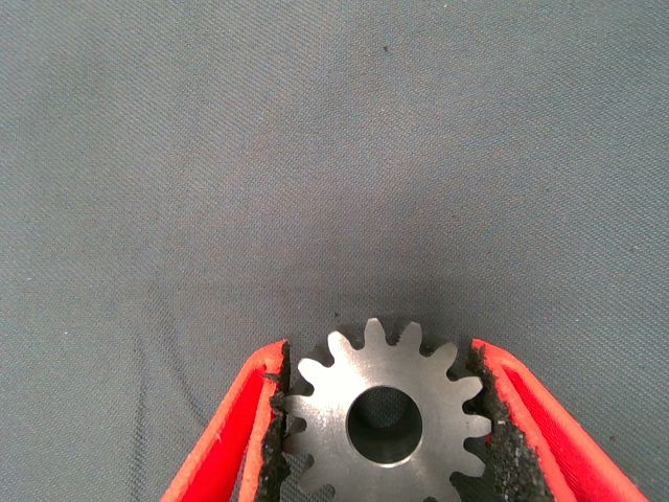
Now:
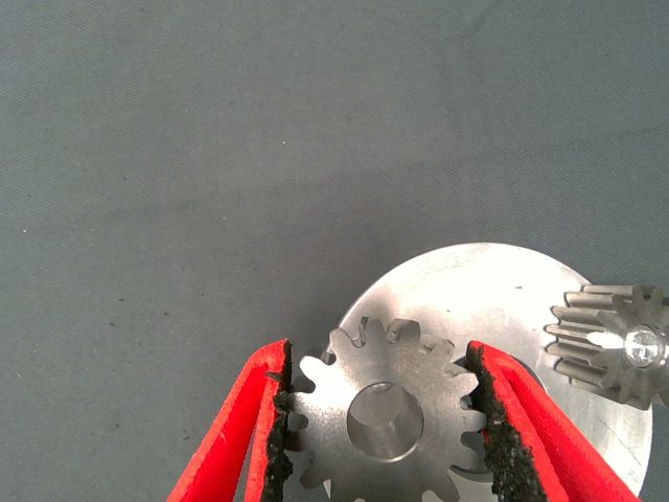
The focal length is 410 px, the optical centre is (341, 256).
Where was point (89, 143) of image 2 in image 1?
[576, 189]
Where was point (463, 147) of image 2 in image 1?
out of view
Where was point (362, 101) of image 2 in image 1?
out of view
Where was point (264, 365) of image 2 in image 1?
on the gripper
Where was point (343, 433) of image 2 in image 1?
moved
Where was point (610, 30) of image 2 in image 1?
out of view
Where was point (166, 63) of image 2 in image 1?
out of view
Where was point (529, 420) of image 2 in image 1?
on the gripper
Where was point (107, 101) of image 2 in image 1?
[606, 132]
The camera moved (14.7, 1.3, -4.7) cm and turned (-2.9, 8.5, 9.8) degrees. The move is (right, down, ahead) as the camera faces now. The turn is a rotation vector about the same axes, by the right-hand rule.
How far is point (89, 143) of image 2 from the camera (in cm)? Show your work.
In image 1: (576, 189)
Lens distortion: small
Without the rotation = (576, 189) rotated by (2.9, -8.5, -9.8) degrees = (488, 141)
Disparity in x = 488 - 89 = 399 px
Pixels from centre = 488 - 341 = 147 px
Depth = (focal length × move right - pixels from centre × move ahead) / disparity = (410 × 14.7 - 147 × (-4.7)) / 399 = (6027 - (-690.9)) / 399 = 6717.9 / 399 = 16.8 cm
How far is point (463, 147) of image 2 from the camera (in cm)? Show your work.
In image 1: out of view, so can't triangulate
Depth ≈ 17.9 cm
